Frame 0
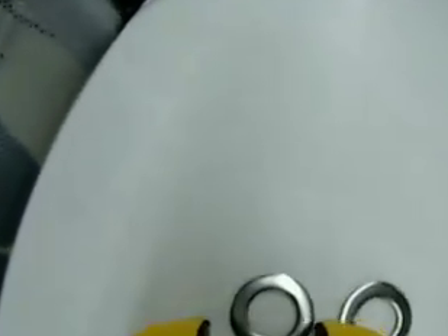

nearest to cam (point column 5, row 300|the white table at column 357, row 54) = point column 5, row 300
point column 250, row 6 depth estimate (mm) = 202
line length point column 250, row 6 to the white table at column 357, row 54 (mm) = 84
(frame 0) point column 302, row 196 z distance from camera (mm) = 140
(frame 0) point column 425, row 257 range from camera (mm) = 120
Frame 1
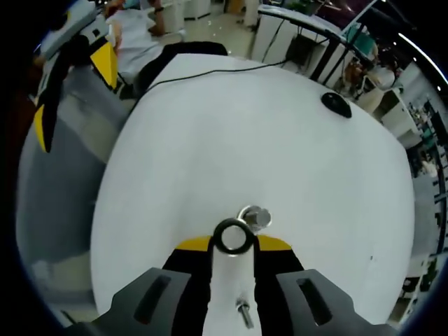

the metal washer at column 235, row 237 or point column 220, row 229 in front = point column 220, row 229
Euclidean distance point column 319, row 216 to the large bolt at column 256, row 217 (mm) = 143
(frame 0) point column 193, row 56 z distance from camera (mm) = 183
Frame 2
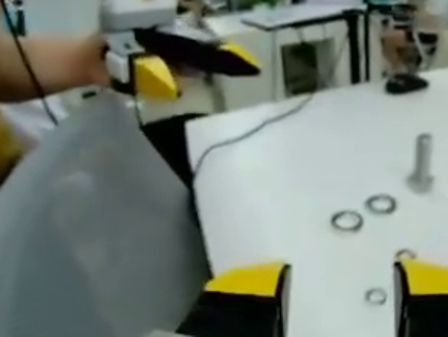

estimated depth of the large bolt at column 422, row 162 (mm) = 308
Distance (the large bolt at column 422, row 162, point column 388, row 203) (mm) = 59
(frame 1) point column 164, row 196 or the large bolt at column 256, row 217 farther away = point column 164, row 196
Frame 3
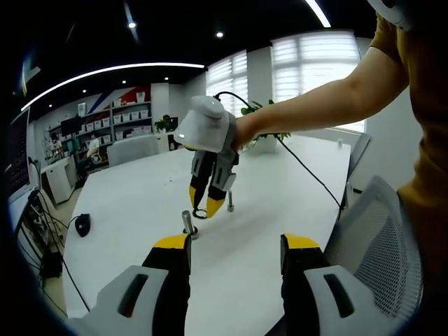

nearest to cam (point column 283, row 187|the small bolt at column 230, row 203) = small bolt at column 230, row 203
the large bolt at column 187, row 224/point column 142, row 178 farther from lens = point column 142, row 178
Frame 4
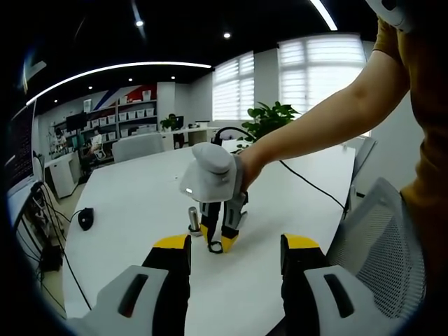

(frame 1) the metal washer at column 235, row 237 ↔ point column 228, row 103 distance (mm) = 226
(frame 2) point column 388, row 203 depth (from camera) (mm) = 323
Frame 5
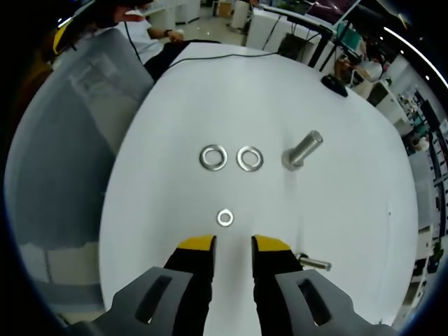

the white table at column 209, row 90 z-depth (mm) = 235
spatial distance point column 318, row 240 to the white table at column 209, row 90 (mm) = 294
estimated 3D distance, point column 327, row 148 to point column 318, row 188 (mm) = 86
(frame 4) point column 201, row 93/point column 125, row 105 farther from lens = point column 201, row 93
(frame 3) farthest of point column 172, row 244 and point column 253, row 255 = point column 253, row 255
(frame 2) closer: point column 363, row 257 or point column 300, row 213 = point column 363, row 257
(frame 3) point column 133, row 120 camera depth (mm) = 3663
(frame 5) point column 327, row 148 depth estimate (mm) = 221
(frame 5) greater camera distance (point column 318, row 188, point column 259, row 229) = point column 318, row 188
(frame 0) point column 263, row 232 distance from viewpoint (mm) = 134
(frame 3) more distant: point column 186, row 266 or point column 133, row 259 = point column 133, row 259
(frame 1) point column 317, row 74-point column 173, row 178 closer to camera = point column 173, row 178
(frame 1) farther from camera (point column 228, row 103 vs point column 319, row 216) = point column 228, row 103
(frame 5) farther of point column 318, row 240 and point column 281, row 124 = point column 281, row 124
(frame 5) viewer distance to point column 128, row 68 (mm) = 177
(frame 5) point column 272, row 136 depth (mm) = 211
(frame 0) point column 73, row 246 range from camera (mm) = 139
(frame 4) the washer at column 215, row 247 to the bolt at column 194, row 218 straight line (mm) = 74
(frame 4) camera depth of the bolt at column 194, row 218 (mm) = 286
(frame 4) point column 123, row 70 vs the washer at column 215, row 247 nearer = washer at column 215, row 247
